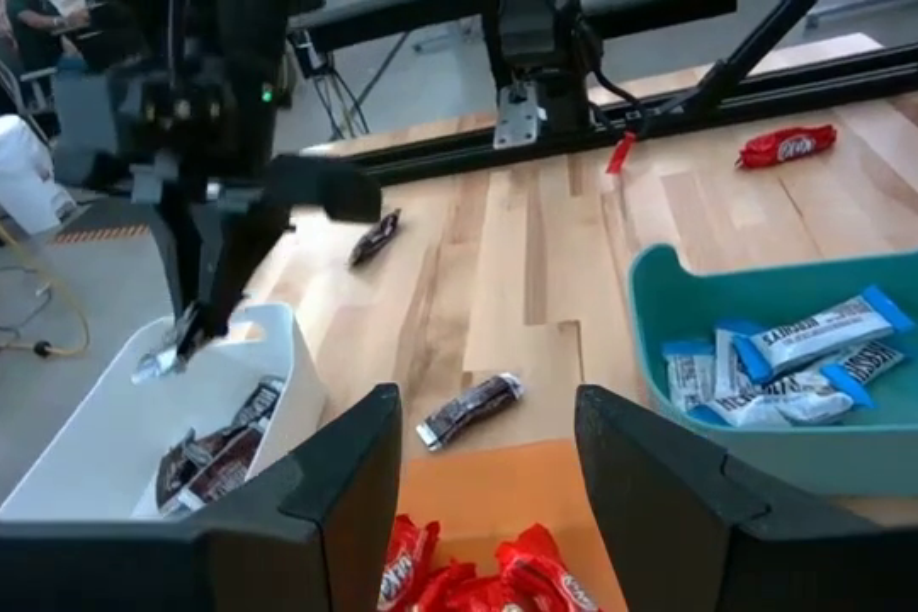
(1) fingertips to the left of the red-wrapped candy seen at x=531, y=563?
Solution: Yes
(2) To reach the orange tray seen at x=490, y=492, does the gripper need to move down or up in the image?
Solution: down
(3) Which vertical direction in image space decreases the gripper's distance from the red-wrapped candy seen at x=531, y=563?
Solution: down
